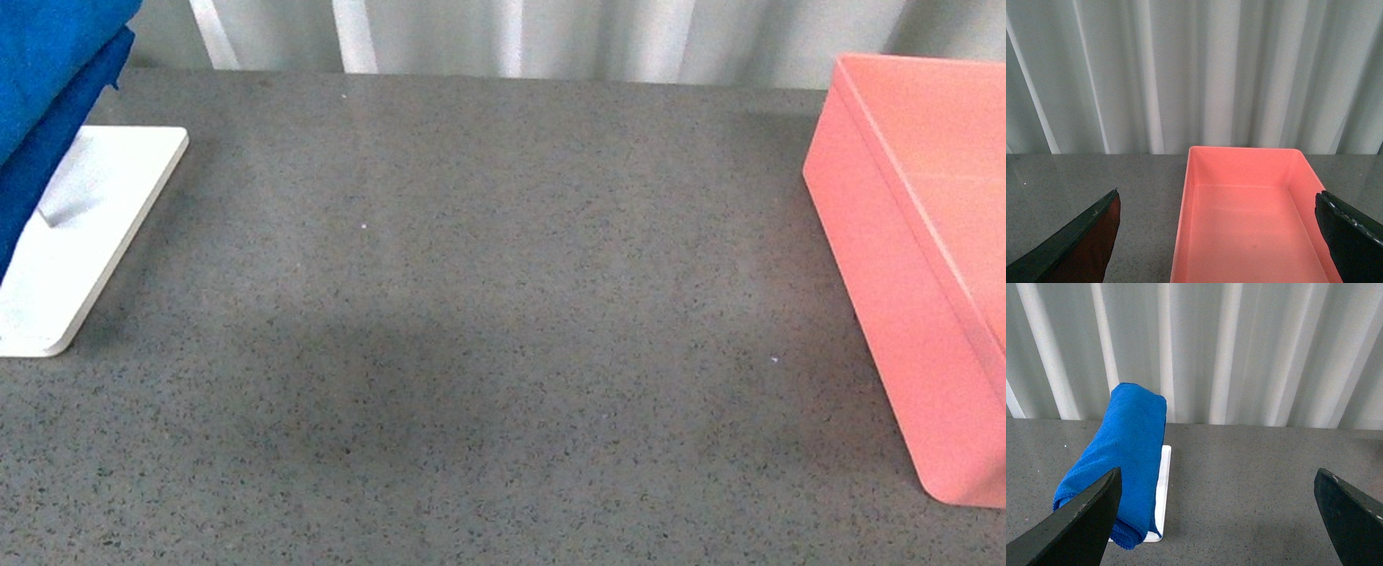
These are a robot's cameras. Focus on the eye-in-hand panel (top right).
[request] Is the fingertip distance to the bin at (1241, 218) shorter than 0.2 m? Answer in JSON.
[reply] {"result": false}
